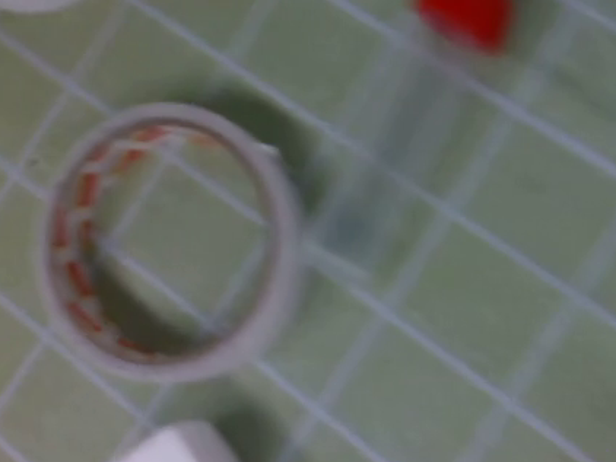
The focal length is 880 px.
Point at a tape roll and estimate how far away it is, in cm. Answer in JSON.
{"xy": [135, 131], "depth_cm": 30.1}
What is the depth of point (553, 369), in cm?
27.3
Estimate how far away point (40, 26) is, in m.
0.33
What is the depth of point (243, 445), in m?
0.29
